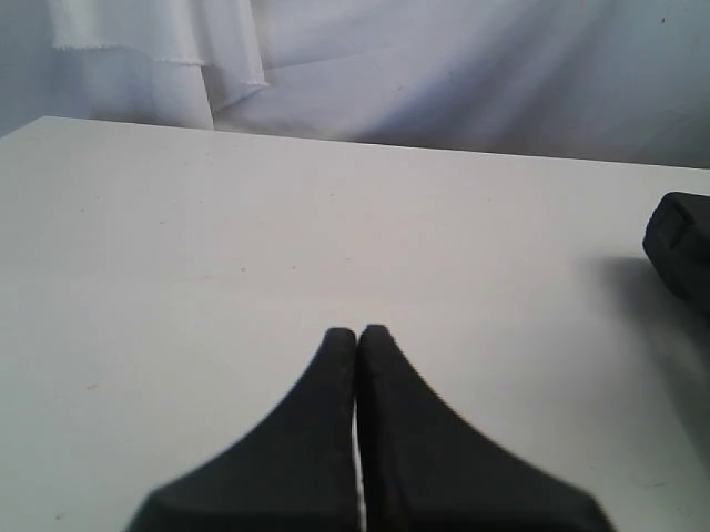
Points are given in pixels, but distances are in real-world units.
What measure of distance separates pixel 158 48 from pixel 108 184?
11.81 inches

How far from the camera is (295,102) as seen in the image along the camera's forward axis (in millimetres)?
885

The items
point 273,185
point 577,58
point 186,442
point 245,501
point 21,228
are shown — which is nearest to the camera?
point 245,501

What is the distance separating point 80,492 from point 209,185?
365 mm

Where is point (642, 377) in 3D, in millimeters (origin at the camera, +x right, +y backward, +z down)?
(195, -371, 91)

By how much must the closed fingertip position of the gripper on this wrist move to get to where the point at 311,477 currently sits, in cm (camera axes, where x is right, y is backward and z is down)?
(-0.6, 5.9, -0.6)

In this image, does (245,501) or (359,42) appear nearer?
(245,501)

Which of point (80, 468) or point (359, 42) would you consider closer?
point (80, 468)

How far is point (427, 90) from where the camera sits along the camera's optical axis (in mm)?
826

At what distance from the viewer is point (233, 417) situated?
1.101 ft

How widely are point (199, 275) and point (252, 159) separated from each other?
242mm

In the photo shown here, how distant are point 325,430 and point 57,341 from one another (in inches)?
14.83

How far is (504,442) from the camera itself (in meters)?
0.324

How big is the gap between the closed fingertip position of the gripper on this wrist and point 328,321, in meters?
0.294

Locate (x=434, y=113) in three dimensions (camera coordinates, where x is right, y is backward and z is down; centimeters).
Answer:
(12.5, -84.2, -19.7)

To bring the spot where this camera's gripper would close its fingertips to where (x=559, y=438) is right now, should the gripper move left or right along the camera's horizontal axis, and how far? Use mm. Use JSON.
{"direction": "right", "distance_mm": 121}

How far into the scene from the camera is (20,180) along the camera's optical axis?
1.972 ft

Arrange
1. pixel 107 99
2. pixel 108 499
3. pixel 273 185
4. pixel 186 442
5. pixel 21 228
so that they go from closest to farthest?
pixel 108 499, pixel 186 442, pixel 21 228, pixel 273 185, pixel 107 99

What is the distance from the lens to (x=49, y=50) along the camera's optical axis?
0.832 m

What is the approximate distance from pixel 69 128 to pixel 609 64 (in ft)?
2.464

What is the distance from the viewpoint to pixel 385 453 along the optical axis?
0.070m

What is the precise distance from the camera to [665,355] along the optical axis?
389 millimetres

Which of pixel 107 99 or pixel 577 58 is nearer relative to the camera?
pixel 577 58

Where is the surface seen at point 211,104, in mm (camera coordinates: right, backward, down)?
(-233, -903, -225)

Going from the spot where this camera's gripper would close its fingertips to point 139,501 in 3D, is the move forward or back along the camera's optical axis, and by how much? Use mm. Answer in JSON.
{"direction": "forward", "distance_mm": 170}

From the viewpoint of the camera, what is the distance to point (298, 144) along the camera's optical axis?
27.78 inches

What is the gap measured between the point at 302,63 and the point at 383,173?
1.033ft
